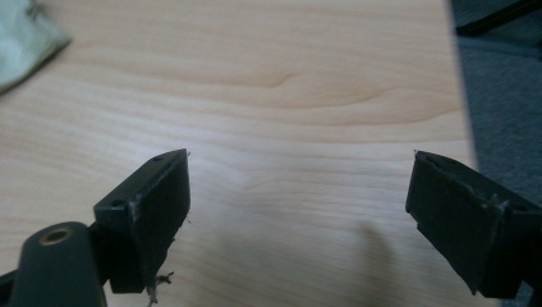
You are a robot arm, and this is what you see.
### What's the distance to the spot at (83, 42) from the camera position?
Somewhere near 0.183 meters.

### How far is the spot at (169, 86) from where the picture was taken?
It's 0.161 meters away.

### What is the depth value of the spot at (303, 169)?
0.131 meters.

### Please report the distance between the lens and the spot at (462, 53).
I'd say 1.117 meters.

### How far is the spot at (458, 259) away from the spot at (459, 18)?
approx 1.514 meters

